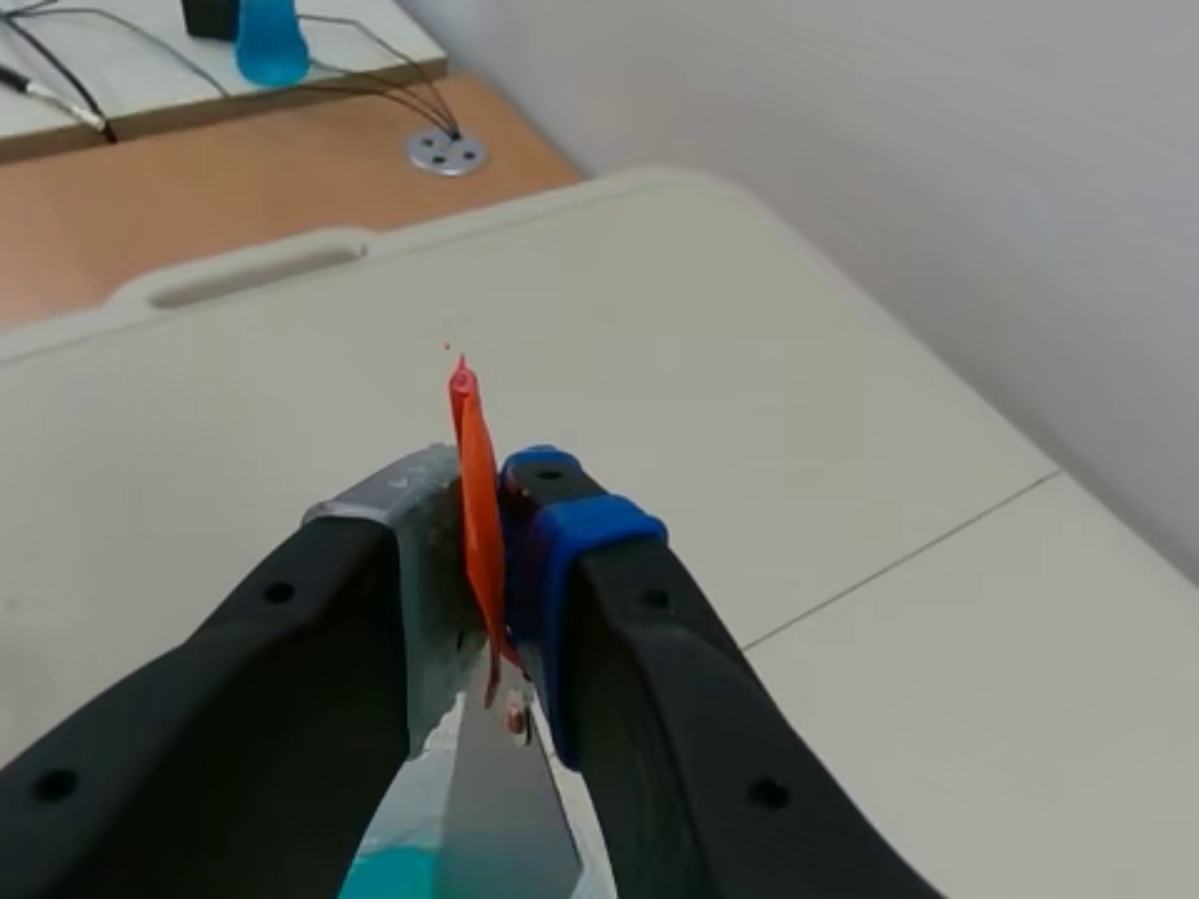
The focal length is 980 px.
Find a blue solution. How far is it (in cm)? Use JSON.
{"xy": [273, 56], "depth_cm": 90.0}
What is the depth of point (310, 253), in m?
0.478
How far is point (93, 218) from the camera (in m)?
0.771
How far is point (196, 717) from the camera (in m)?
0.071
